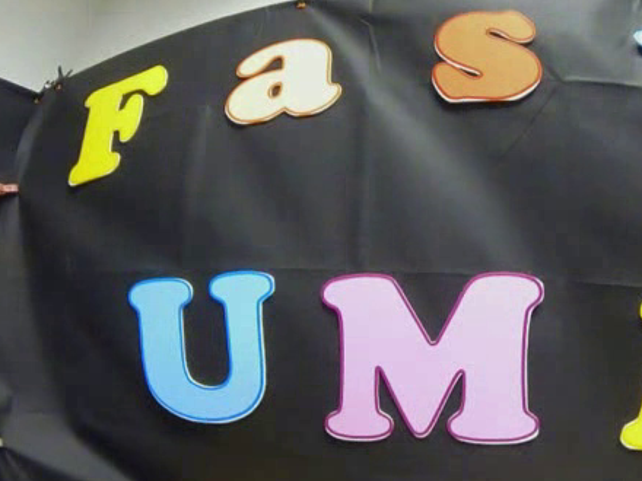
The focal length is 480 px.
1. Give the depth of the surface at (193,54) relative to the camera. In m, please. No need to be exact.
1.07
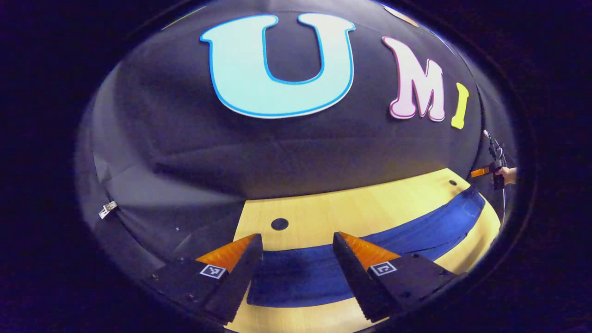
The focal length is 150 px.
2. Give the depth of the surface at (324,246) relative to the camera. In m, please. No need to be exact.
0.33
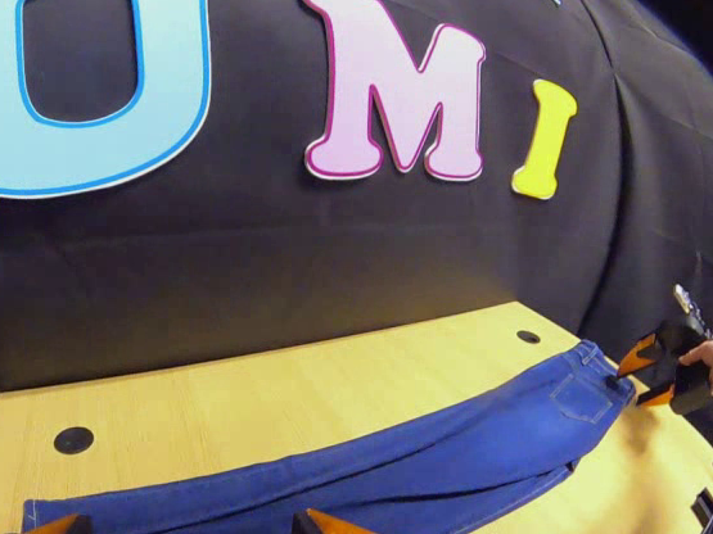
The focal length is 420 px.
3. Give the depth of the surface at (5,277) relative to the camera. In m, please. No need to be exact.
0.31
